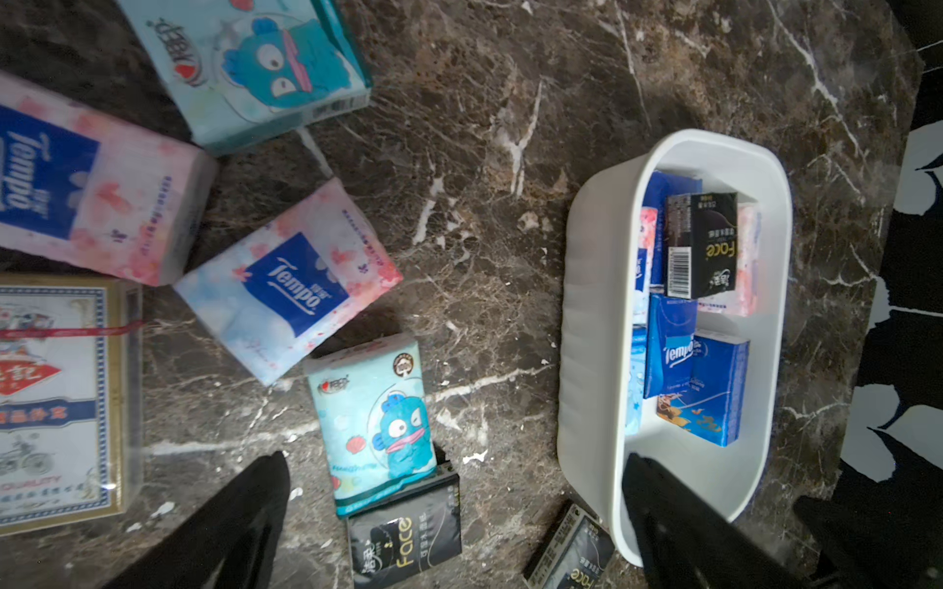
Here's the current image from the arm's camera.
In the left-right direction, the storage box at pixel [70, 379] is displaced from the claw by 0.14 m left.
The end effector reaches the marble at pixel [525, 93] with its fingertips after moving 0.04 m right, 0.10 m up and 0.18 m forward.
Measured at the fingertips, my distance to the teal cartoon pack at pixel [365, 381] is 0.08 m.
